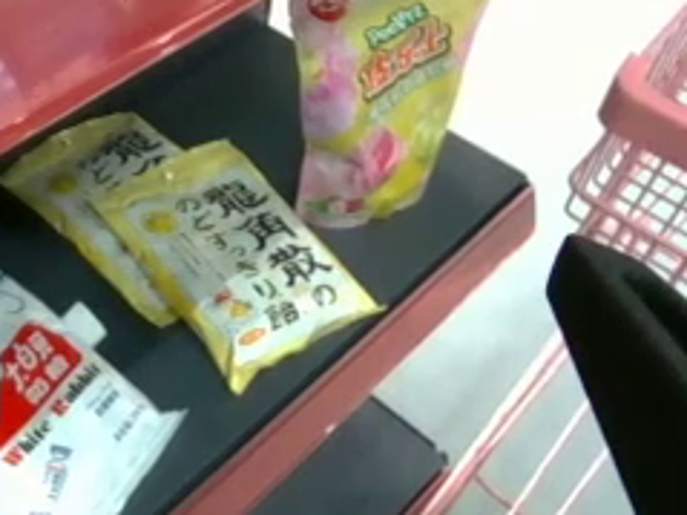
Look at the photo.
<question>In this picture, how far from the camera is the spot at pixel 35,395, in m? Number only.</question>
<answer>0.545</answer>
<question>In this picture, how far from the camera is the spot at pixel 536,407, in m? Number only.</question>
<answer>1.174</answer>
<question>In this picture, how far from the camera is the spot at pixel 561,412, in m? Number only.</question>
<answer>1.189</answer>
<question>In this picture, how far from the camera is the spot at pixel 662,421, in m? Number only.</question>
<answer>0.111</answer>
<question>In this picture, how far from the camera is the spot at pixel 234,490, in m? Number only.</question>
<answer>0.601</answer>
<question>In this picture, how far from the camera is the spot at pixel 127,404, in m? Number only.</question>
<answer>0.572</answer>
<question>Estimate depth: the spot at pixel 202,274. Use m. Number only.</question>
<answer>0.646</answer>
